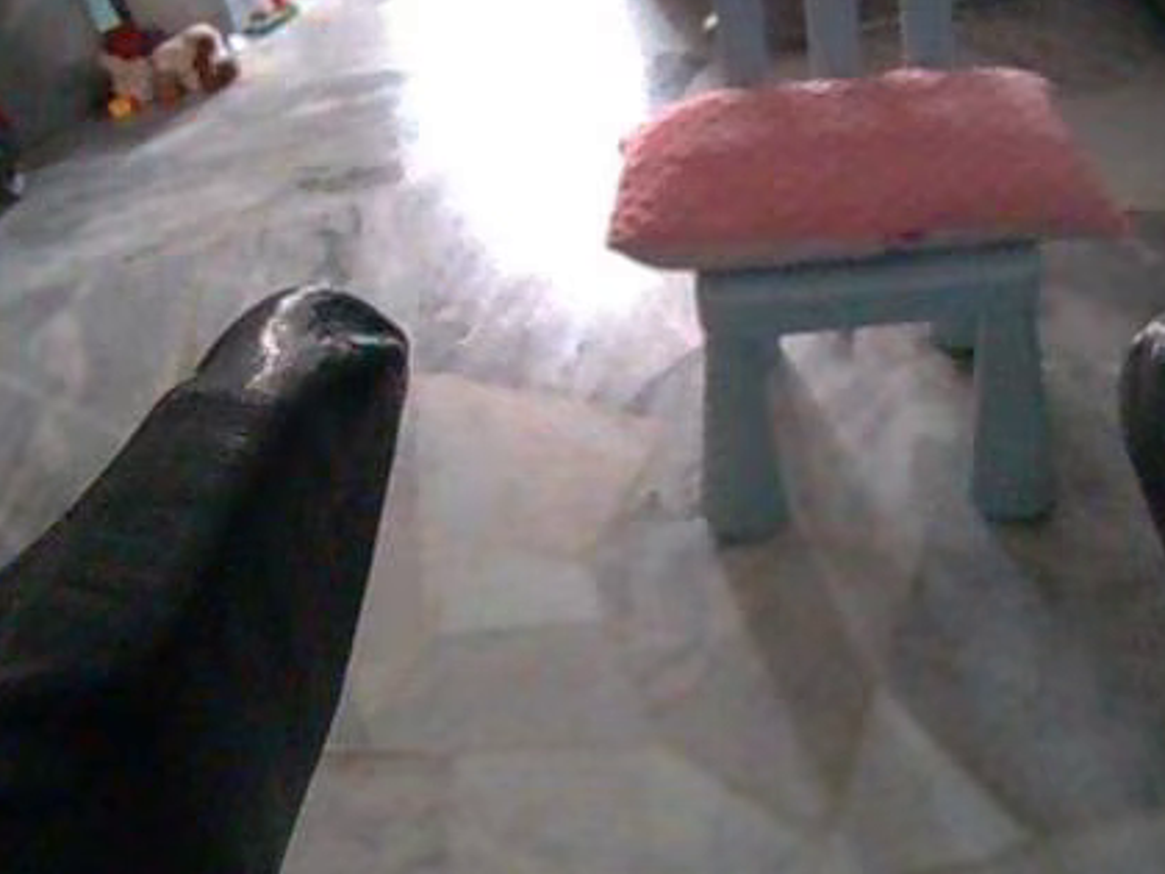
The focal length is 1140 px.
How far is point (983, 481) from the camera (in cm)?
107.0
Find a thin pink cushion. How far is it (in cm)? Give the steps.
Position in the image: (911, 159)
Endpoints: (620, 188), (1075, 145)
Apparent size = √((1075 − 620)² + (188 − 145)²) = 457 px
True size ≈ 38.3 cm
Depth = focal length × true size / apparent size = 1140 × 38.3 / 457 = 95.5 cm
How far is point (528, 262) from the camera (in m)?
1.542
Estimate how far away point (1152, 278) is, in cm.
134.3
